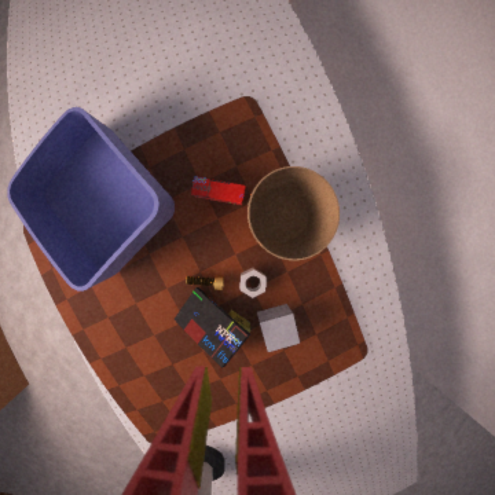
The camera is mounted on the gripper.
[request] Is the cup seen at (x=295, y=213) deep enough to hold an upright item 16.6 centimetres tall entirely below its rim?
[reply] Nope.
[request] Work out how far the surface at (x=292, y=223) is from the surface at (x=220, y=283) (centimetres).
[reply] 12.1 centimetres.
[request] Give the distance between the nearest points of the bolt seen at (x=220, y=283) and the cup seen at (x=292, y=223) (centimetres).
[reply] 6.9 centimetres.
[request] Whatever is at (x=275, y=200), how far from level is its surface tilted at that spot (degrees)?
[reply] 0°.
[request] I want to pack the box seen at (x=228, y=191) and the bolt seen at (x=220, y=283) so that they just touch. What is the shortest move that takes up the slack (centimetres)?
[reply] 9.3 centimetres.
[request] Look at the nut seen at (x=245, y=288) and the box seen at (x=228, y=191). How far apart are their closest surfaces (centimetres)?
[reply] 8.3 centimetres.
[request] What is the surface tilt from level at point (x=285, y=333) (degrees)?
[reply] 0°.
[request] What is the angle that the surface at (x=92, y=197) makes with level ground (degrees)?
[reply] 0°.
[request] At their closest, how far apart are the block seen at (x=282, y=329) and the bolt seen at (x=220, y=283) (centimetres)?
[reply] 5.7 centimetres.
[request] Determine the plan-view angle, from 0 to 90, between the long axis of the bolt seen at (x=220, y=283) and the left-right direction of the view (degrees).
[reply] 5°.
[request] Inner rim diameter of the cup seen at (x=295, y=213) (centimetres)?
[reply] 9.4 centimetres.
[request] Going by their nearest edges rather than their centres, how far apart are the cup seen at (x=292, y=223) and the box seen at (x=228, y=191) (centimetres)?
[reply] 0.8 centimetres.
